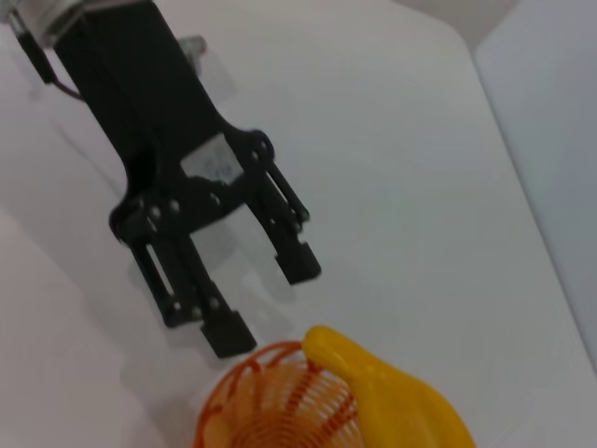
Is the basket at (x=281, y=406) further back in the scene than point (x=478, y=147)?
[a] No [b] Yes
[a] No
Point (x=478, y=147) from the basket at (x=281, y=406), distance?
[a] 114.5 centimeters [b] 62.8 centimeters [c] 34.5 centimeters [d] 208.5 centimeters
[c] 34.5 centimeters
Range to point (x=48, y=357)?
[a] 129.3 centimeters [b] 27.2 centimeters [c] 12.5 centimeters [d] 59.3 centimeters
[b] 27.2 centimeters
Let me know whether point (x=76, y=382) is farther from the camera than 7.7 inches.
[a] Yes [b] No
[a] Yes
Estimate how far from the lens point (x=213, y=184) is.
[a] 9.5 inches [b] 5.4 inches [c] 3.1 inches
[a] 9.5 inches
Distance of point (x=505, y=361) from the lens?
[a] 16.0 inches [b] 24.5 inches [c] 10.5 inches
[a] 16.0 inches
